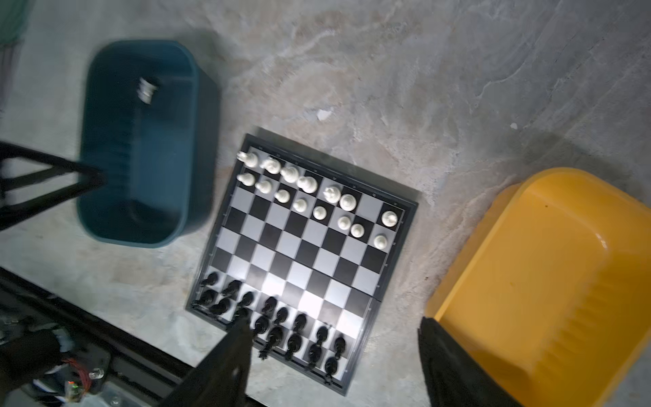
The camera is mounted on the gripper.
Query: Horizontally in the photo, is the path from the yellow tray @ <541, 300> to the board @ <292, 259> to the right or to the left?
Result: Left
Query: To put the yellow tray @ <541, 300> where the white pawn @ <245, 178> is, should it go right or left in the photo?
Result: Left
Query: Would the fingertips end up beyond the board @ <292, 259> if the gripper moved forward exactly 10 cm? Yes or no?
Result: No
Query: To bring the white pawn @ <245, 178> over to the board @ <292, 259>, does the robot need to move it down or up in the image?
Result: Down
